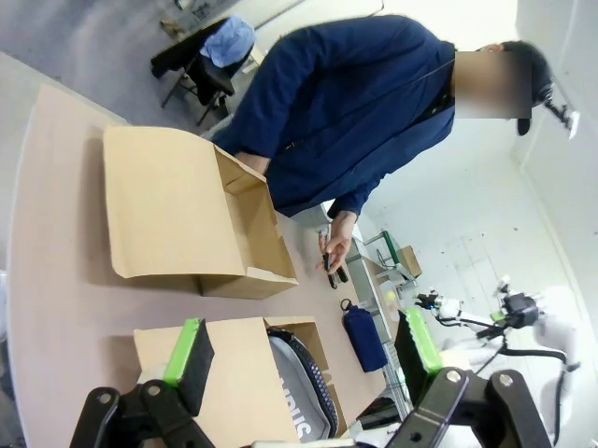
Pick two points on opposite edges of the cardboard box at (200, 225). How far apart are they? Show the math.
True size ≈ 23.4 cm
Opposite edges: (200, 138), (200, 284)
Apparent size = 284 - 138 = 146 px
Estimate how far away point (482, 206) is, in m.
3.266
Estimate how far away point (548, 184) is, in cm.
265.2
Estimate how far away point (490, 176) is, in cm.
329.9
